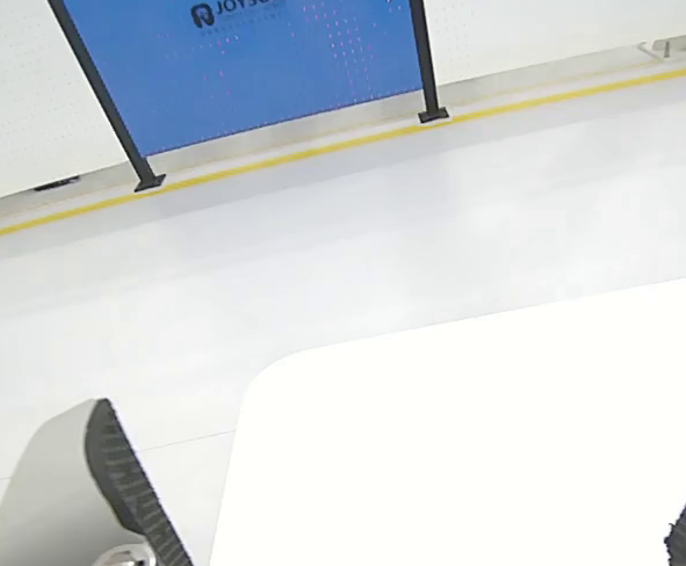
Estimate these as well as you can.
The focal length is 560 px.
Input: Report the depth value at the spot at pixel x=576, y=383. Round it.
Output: 35 cm or so.
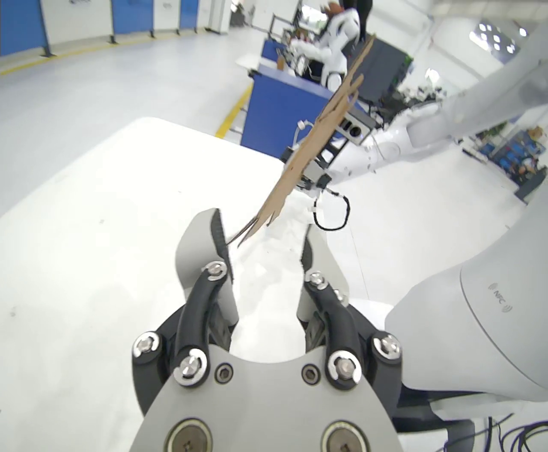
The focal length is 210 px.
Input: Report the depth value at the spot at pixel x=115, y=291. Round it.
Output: 29 cm or so.
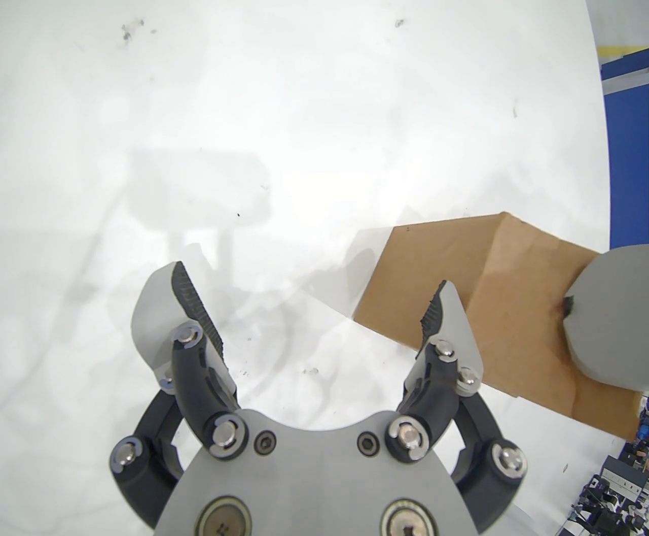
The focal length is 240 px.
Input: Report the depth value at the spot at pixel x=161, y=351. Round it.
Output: 7 cm or so.
